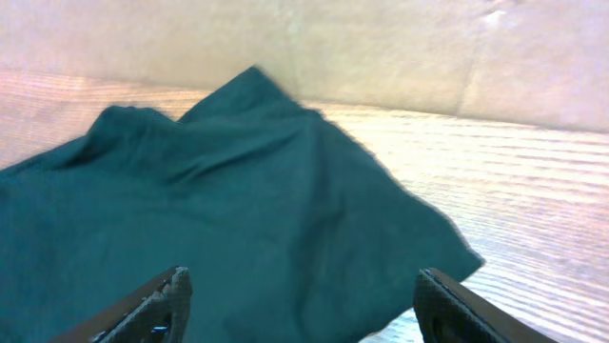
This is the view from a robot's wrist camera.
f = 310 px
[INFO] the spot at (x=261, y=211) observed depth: 24.2 cm
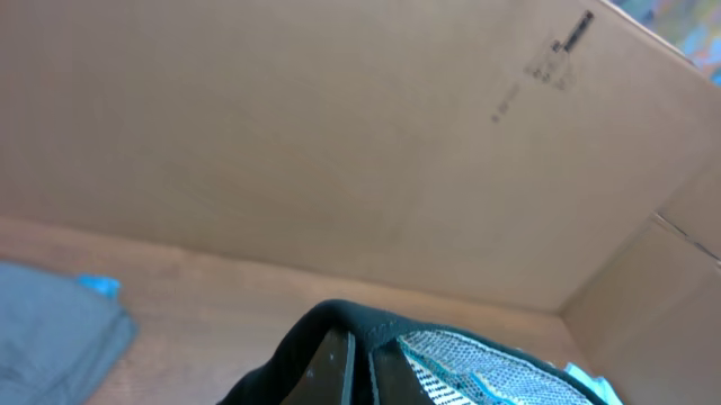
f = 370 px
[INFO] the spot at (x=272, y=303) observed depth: 78.1 cm
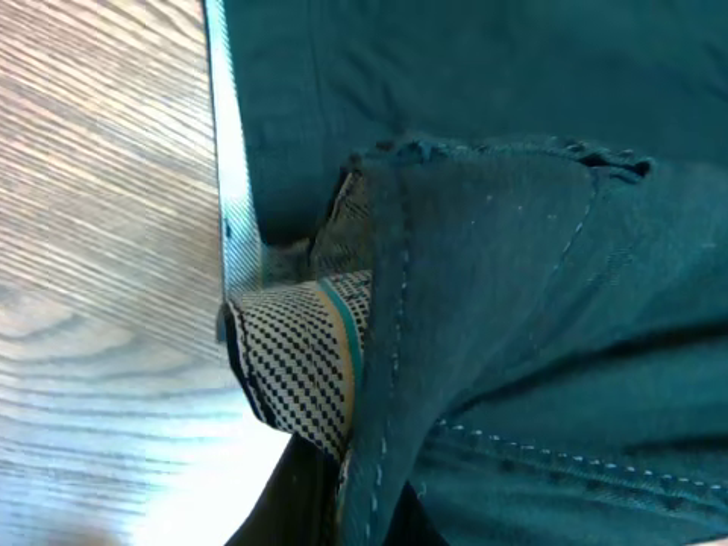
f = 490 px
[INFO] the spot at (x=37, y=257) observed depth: 22.6 cm
